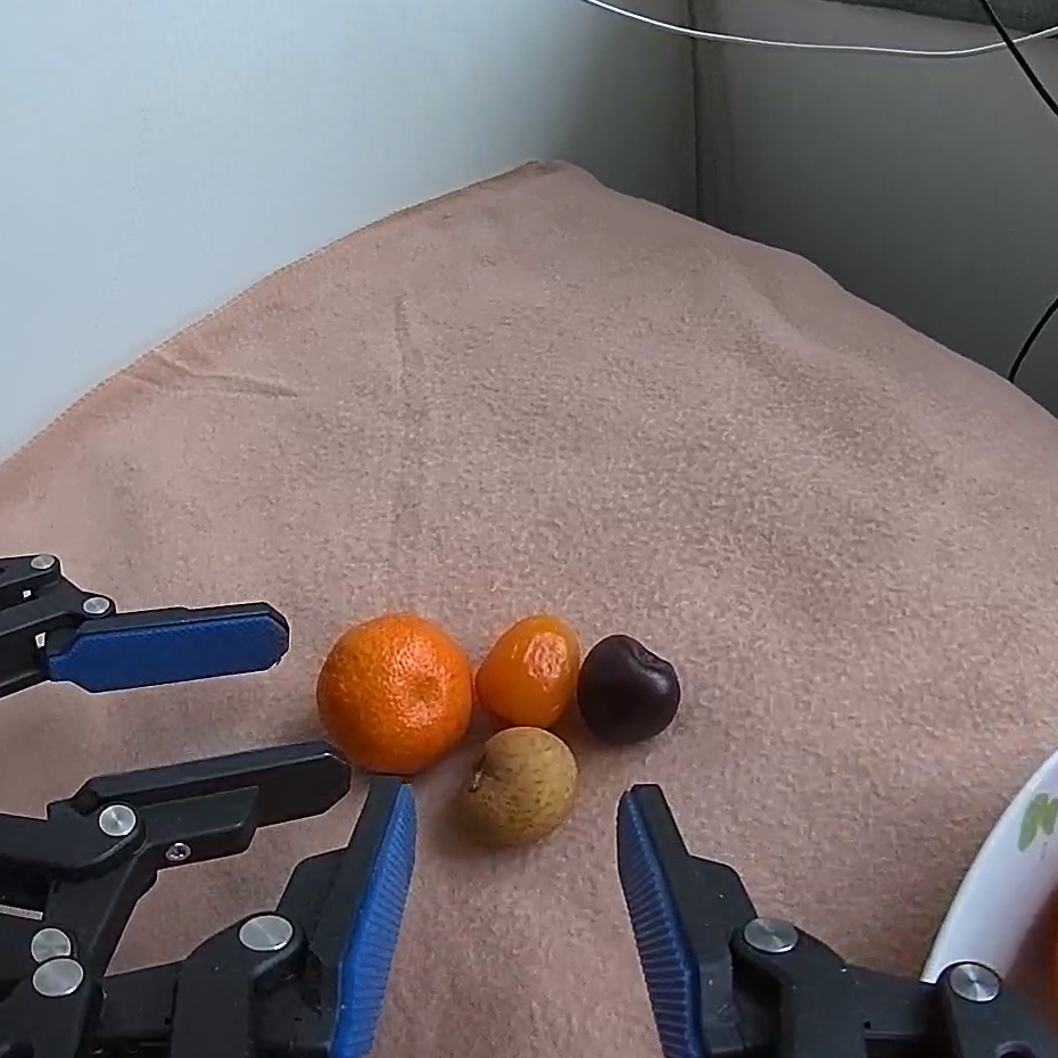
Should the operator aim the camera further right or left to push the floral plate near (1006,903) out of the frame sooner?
Left
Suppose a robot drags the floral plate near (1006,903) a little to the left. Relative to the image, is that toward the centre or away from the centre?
Toward the centre
